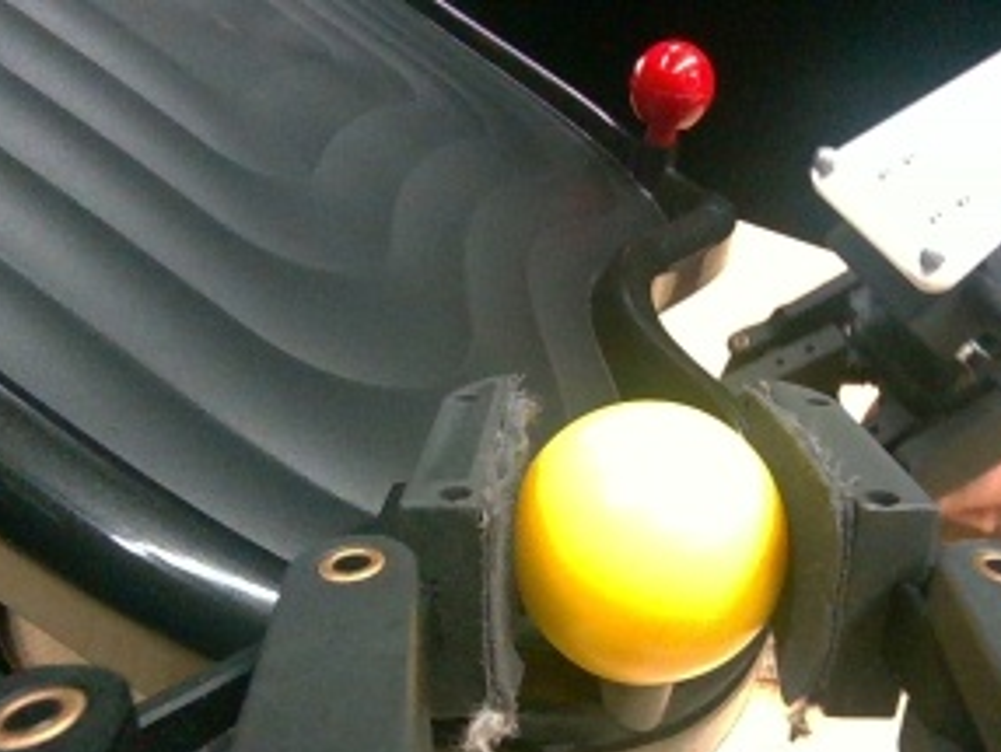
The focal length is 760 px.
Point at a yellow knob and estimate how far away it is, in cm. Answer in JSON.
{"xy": [652, 536], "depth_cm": 8.4}
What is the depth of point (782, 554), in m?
0.088
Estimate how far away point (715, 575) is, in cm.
8.3
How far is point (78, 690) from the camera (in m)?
0.057
